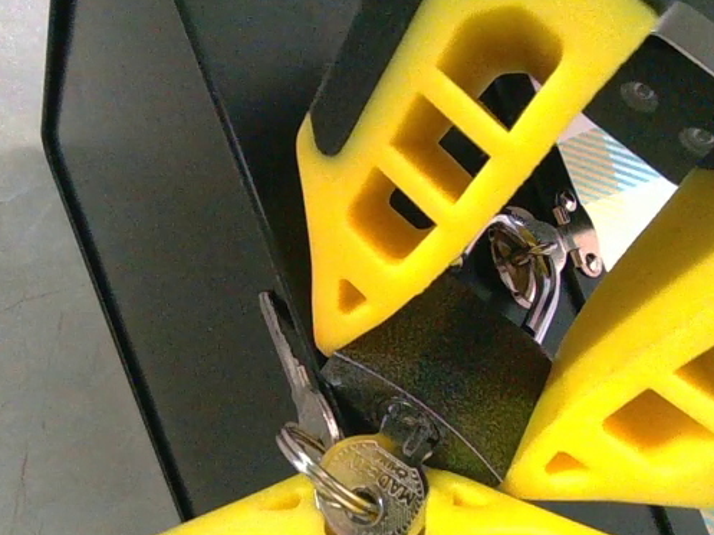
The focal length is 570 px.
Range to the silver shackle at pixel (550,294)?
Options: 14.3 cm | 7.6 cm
14.3 cm

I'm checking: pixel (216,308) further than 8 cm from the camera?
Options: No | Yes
Yes

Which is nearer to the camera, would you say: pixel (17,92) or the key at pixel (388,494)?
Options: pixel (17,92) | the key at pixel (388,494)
the key at pixel (388,494)

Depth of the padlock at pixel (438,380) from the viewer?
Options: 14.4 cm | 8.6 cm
8.6 cm

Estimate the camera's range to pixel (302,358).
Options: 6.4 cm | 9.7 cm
9.7 cm

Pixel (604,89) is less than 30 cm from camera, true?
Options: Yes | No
Yes

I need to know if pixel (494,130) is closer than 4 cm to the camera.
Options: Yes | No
No

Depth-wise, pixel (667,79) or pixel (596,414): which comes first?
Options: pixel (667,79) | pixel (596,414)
pixel (596,414)

